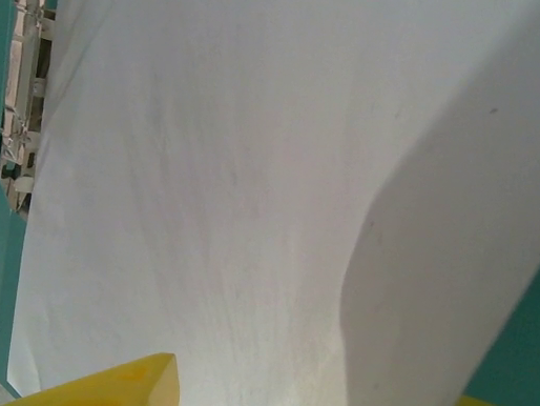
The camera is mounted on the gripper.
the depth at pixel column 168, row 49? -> Depth: 15.1 cm.
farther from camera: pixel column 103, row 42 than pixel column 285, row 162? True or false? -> true
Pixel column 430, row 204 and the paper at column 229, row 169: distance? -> Just about 6.7 cm.
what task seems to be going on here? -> not clear, nothing is visibly being held
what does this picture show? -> a big white sheet on a teal surface, with yellow gripper fingers at the bottom edge and some pale hardware at the top left.
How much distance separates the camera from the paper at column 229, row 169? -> Its depth is about 14.6 cm.
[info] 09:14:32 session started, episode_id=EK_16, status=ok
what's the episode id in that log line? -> EK_16
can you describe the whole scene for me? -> a large pale sheet, a bit smudged and marked, covers most of the view, with teal showing at the left and lower right. a dark shadow falls across the right side of the sheet. there's yellow at the bottom edge that looks like the gripper, and a strip of pale mechanical-looking parts at the upper left.
